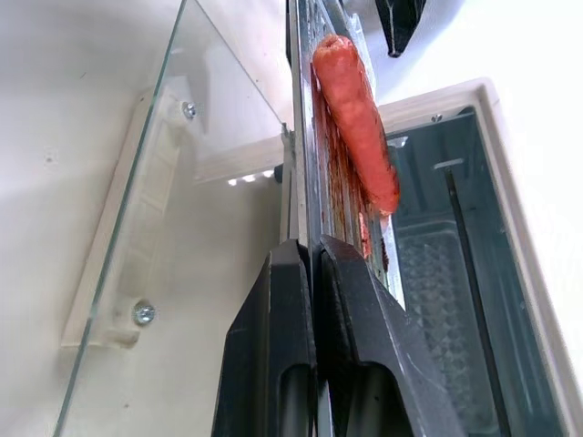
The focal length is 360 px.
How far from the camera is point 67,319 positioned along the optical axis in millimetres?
142

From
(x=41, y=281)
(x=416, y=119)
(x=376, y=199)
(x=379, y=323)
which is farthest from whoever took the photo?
(x=416, y=119)

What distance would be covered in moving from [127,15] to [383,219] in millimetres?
196

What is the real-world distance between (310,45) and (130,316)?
0.464 ft

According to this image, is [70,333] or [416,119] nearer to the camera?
[70,333]

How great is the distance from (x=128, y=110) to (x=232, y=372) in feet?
0.594

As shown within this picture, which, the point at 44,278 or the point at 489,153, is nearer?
the point at 44,278

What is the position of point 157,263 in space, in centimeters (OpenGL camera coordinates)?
(-6.8, -2.4, -18.9)

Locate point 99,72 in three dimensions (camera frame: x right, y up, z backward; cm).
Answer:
(-9.9, 7.7, -18.8)

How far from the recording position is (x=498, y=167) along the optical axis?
224 mm

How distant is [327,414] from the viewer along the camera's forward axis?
70 millimetres

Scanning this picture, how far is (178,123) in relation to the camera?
232 millimetres

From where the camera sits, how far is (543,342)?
183 millimetres

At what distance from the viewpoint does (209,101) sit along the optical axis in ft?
0.889

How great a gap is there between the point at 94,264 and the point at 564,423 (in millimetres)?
233

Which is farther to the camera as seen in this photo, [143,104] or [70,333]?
[143,104]

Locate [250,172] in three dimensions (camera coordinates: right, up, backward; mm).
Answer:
(-31, 39, -306)

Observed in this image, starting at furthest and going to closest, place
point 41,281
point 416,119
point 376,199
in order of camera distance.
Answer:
point 416,119
point 376,199
point 41,281

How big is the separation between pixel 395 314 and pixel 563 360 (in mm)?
166

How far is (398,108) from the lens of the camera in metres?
0.277

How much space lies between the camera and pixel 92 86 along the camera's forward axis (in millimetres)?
181

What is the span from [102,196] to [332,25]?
0.144 meters

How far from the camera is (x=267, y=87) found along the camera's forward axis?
1.274 ft
